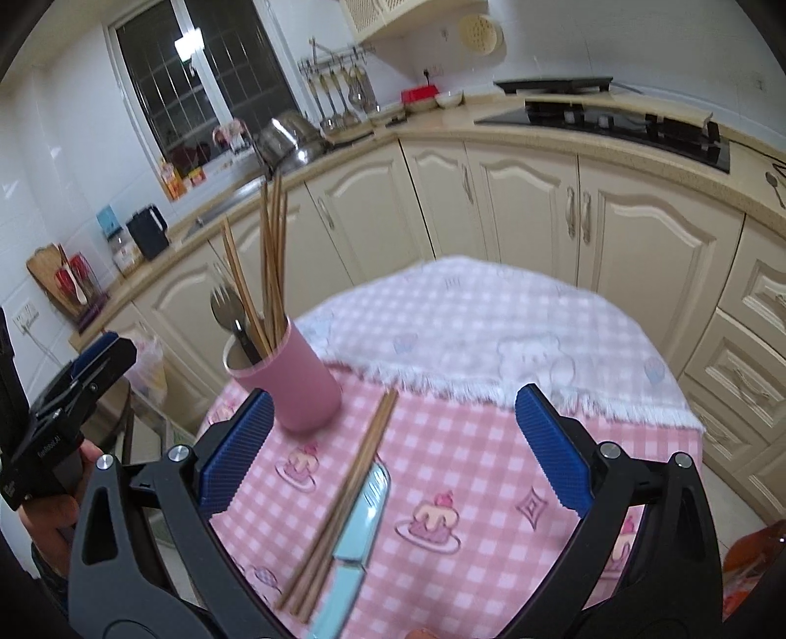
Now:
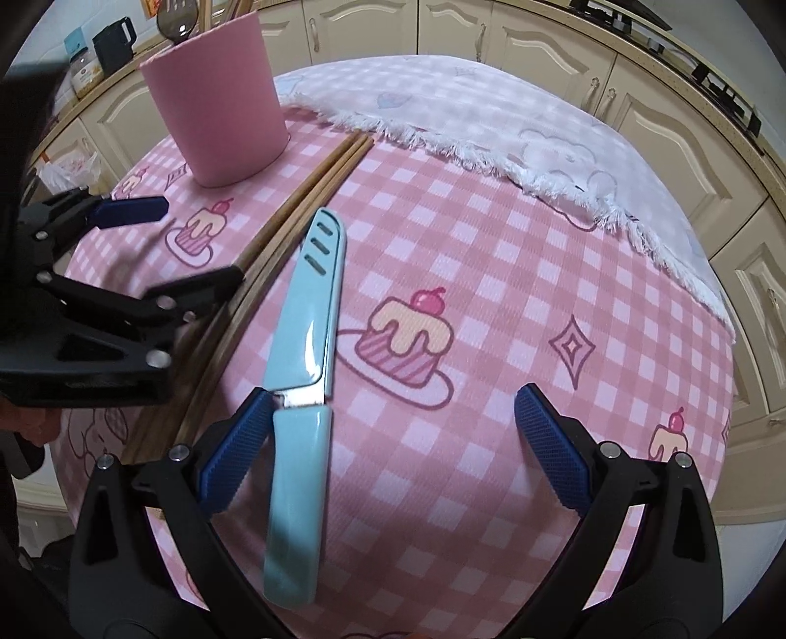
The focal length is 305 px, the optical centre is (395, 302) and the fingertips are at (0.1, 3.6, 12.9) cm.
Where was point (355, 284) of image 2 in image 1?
[404, 496]
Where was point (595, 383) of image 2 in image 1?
[549, 523]
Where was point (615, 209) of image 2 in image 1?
[568, 395]
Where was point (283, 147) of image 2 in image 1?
[339, 400]
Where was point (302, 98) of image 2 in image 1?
[340, 355]
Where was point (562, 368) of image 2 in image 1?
[525, 520]
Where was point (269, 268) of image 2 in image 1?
[354, 493]
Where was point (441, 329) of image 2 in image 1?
[451, 513]
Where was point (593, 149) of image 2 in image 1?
[557, 331]
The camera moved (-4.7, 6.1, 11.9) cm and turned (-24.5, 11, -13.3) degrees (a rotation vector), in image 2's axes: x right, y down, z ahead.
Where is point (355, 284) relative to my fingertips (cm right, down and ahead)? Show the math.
In image 1: (404, 496)
Lens distortion: too large to triangulate
Depth by eye ≈ 13.9 cm
Right of the camera = (x − centre x) × depth / focal length = (355 − 395) × 13.9 / 305 = -1.8 cm
Down from the camera = (y − centre y) × depth / focal length = (284 − 302) × 13.9 / 305 = -0.8 cm
From the fingertips = (right, down, depth) − fingertips = (-1.8, -0.8, 13.9) − (0.1, 3.6, 12.9) = (-1.9, -4.4, 1.0) cm
Between the fingers? no
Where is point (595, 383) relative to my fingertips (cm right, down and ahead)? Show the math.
In image 1: (549, 523)
Lens distortion: significant, but it mostly cancels in the depth
Corrected for the turn = (549, 523) rotated by (24.5, -11, 13.3) degrees = (432, 373)
Parallax in x = 432 − 595 = -163 px
Pixels from centre = 432 − 395 = 37 px
Depth = (focal length × move right − pixels from centre × move ahead) / parallax = (305 × (-4.7) − 37 × 11.9) / (-163) = (-1433.5 − 440.3) / (-163) = -1873.8 / (-163) = 11.5 cm
Right of the camera ≈ 9.3 cm
Down from the camera ≈ 3.7 cm
From the fingertips = (right, down, depth) − fingertips = (9.3, 3.7, 11.5) − (0.1, 3.6, 12.9) = (9.2, 0.1, -1.4) cm
Between the fingers? no
